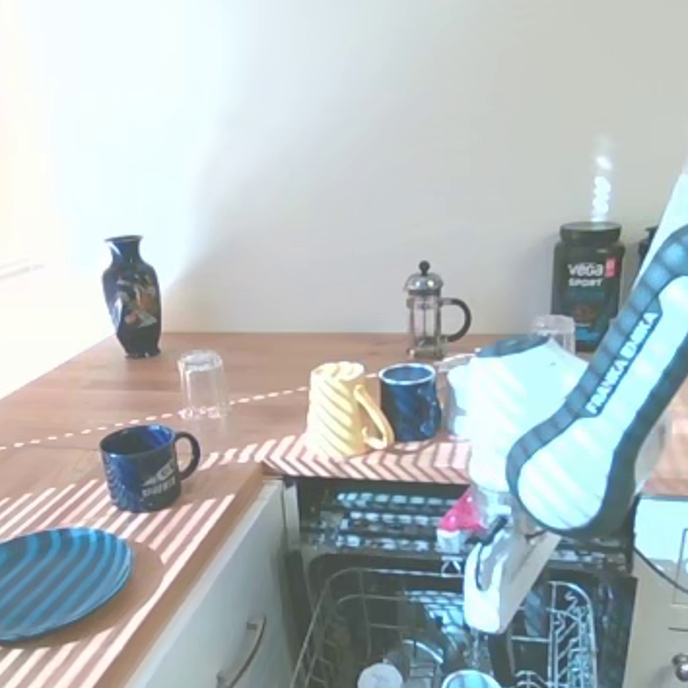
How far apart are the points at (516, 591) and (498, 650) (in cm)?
7.5
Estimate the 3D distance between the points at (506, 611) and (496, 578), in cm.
4.6
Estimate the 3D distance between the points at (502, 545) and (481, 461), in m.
0.08
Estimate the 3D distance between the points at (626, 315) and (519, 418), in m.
0.17
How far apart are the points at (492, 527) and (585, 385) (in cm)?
20.3
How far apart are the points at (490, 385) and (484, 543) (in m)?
0.14
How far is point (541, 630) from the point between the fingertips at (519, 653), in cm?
4.2
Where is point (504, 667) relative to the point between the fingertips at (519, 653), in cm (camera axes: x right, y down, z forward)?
-2.8, 0.1, -4.6
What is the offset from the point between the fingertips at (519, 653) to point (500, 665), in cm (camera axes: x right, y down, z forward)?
-3.2, -0.1, -4.5
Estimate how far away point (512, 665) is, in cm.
77.9
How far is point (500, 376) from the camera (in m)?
0.68
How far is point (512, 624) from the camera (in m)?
0.77
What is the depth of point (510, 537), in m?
0.73
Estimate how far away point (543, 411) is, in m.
0.69
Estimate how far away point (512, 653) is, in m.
0.78
